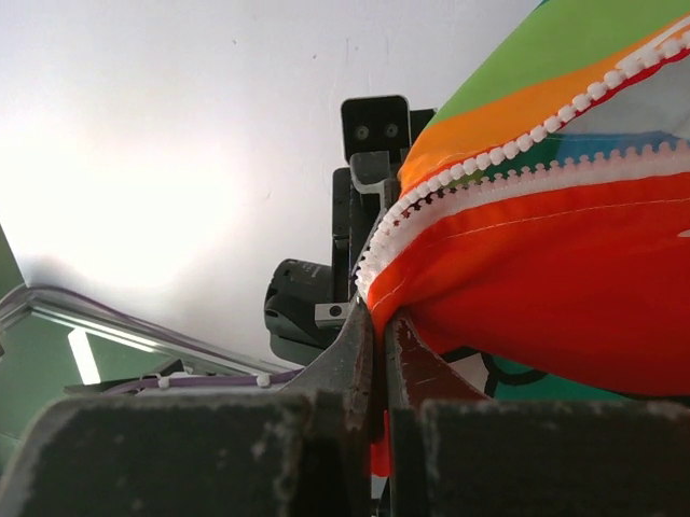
The surface at column 280, row 304 has a depth from the camera of 31 cm.
Along the camera's viewing axis, the surface at column 145, row 26 is 56 cm out.
The surface at column 280, row 304 and the surface at column 16, row 308 are 78 cm apart.
The range offset of the surface at column 276, row 164 beyond the surface at column 642, row 71 is 50 cm.
When the surface at column 16, row 308 and the surface at column 355, row 347 are compared by distance to the camera, the closer is the surface at column 355, row 347.
